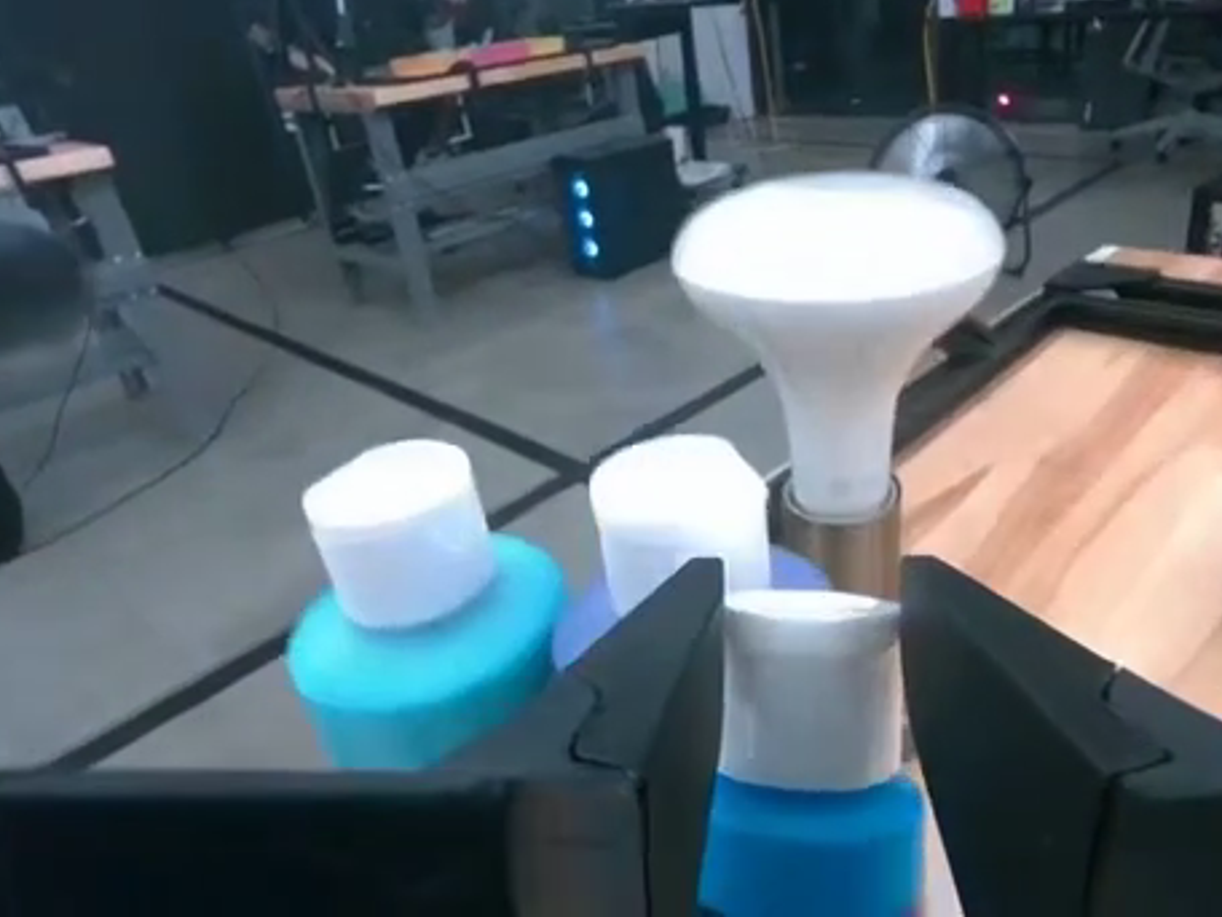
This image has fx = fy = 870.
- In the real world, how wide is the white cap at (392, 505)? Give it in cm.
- The white cap at (392, 505) has a width of 2.5 cm.
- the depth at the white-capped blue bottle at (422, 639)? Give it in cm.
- The z-distance from the camera to the white-capped blue bottle at (422, 639) is 14.4 cm.
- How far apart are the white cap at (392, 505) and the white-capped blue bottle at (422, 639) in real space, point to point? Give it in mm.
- The estimated distance from the white-capped blue bottle at (422, 639) to the white cap at (392, 505) is 24 mm.
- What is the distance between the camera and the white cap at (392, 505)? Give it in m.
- In this image, the depth of the white cap at (392, 505) is roughly 0.137 m.
